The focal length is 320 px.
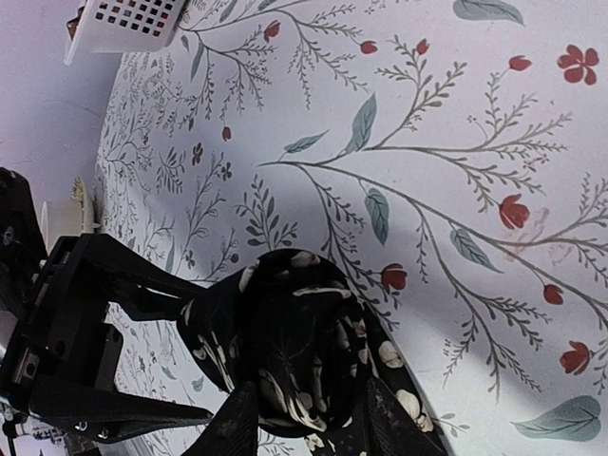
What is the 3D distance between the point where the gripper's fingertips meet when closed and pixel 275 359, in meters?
0.02

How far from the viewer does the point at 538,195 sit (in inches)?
3.50

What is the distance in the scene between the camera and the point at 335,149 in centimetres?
14.6

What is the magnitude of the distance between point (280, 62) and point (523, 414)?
0.21 metres

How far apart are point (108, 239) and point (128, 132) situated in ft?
0.89

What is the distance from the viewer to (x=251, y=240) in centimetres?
18.4

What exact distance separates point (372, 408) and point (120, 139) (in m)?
0.45

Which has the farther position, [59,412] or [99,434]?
[99,434]

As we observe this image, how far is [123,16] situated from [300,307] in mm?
308

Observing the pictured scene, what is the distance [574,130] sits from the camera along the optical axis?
3.12 inches

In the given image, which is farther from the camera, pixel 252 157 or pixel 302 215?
pixel 252 157

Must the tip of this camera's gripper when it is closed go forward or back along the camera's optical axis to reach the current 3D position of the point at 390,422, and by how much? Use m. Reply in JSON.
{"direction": "back", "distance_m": 0.027}

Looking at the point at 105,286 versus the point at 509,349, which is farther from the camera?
the point at 105,286

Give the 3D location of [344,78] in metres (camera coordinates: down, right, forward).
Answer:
(-0.070, 0.018, 0.143)

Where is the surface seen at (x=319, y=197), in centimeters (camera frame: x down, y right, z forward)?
(-1.3, 0.7, 15.1)

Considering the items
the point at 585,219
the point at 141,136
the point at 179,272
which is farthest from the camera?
the point at 141,136

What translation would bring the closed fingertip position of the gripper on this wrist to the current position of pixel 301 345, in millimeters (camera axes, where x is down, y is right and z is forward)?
(-12, -3, 11)

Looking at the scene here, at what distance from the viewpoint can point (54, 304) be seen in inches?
4.74

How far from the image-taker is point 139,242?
312mm

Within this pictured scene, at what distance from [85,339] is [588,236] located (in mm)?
232

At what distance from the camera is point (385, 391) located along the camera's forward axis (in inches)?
3.18

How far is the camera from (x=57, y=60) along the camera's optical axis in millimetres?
415

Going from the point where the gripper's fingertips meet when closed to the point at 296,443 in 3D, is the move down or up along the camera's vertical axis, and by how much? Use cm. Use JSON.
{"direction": "down", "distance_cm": 7.1}

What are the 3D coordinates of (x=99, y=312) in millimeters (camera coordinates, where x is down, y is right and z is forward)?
(50, -121, 159)

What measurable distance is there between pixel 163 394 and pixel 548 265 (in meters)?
0.33

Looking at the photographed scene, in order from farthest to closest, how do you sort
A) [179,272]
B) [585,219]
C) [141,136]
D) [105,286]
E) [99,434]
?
[141,136] → [179,272] → [105,286] → [99,434] → [585,219]

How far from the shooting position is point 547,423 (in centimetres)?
7.8
